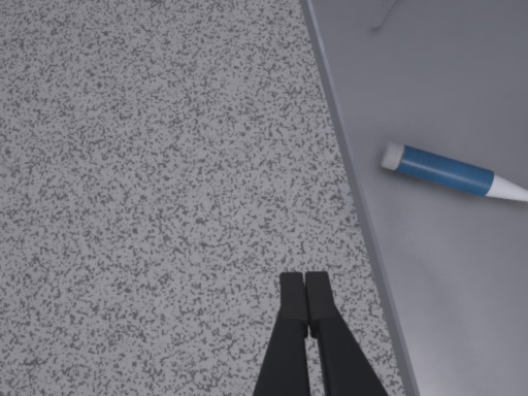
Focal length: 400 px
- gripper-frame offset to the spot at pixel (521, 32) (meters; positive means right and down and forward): [0.144, -0.061, 0.158]
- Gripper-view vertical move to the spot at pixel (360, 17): up
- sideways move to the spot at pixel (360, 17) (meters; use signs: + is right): 0.048
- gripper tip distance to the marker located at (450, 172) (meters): 0.124
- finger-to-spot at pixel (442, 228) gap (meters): 0.123
